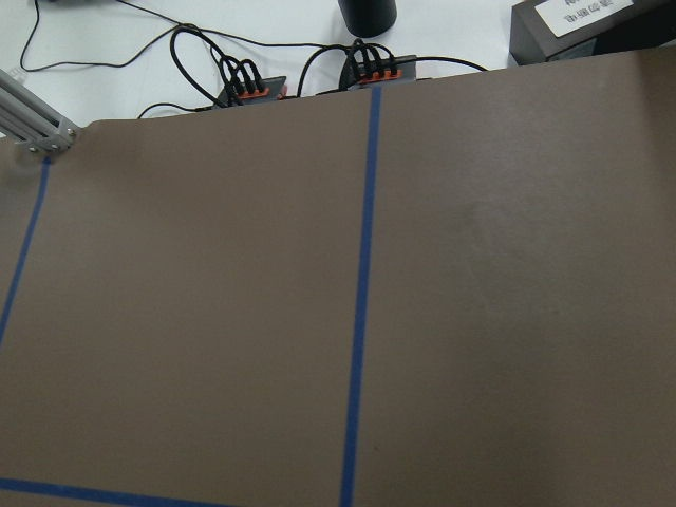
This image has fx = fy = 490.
Q1. Taking depth into account, what's the distance between the spot at pixel column 526, row 451 and the spot at pixel column 355, row 160?
1) 540 millimeters
2) 290 millimeters
A1. 2

Q2. Depth estimate for the spot at pixel column 605, row 76, please.
1) 432 millimeters
2) 110 millimeters
3) 857 millimeters
4) 218 millimeters
A2. 1

Q3. Work out how far the spot at pixel column 526, row 451 is from the camera's viewpoint.
1) 352 millimeters
2) 773 millimeters
3) 160 millimeters
A3. 1

Q4. Depth comparison between the spot at pixel column 340, row 421 and the spot at pixel column 302, row 173: which is farther?
1) the spot at pixel column 302, row 173
2) the spot at pixel column 340, row 421
A4. 1

Q5. Work out how far the spot at pixel column 605, row 76 is from the spot at pixel column 340, row 421.
1) 379 millimeters
2) 232 millimeters
A5. 1

Q6. What distance is there between the spot at pixel column 402, row 115 and the spot at pixel column 35, row 114?
1) 184 millimeters
2) 403 millimeters
A6. 2

Q7. Does the spot at pixel column 355, row 160 lie beyond 1000 millimeters of the camera?
1) No
2) Yes
A7. 1

Q8. At what distance from the camera does the spot at pixel column 35, row 114 appear?
1) 190 millimeters
2) 269 millimeters
3) 380 millimeters
4) 537 millimeters
A8. 4

